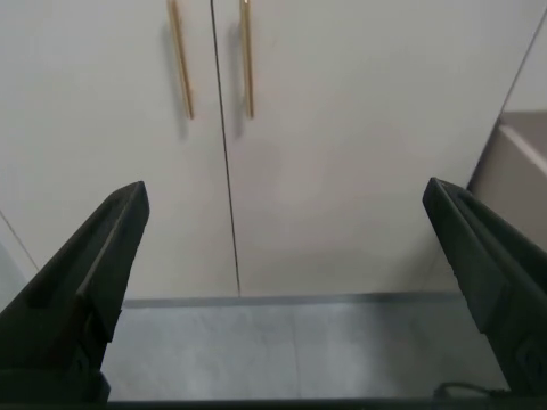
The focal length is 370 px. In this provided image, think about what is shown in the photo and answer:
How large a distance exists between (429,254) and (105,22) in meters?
0.604

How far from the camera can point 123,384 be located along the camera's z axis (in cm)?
72.1

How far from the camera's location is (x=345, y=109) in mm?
469

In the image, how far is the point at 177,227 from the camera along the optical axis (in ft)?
1.956

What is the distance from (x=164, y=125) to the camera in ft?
1.538

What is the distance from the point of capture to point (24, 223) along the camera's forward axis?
571mm

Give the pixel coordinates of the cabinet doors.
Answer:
(354, 136)

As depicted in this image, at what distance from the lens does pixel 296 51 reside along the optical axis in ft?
1.365

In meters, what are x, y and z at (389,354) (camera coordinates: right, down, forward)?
(0.235, 0.306, 0.767)

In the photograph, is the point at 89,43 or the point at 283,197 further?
the point at 283,197

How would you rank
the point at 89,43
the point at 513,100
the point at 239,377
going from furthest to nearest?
the point at 239,377 → the point at 513,100 → the point at 89,43

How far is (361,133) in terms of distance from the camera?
49.5 centimetres

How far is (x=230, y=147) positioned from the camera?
497 millimetres

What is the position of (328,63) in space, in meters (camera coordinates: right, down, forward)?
(0.062, -0.161, 0.427)

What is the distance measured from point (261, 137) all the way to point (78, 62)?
22.8 cm

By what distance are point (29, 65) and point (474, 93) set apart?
52.3 centimetres

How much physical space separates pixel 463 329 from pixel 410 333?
113mm

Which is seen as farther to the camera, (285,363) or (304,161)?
(285,363)
